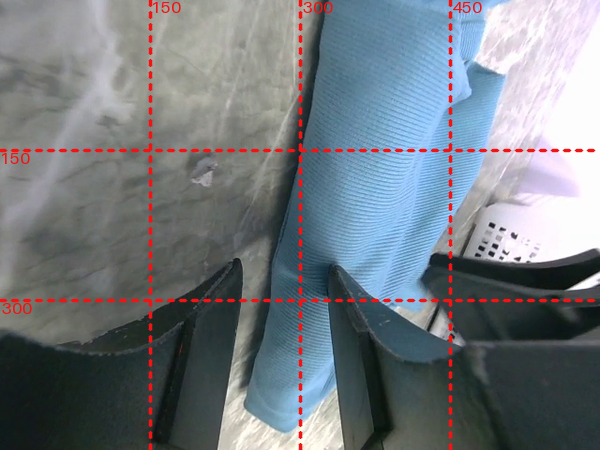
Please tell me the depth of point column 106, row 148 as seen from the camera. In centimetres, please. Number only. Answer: 10
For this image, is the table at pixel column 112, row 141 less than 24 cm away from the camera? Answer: yes
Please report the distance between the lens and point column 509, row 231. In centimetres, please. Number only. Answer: 42
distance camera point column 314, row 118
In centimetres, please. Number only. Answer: 14
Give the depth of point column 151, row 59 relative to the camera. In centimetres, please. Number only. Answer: 10
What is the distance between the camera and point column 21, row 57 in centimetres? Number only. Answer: 8
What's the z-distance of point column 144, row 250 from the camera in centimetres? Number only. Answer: 12
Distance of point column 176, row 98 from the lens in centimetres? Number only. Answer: 11
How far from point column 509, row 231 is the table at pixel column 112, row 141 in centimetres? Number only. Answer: 44
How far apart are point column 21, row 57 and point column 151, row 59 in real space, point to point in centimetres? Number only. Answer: 3
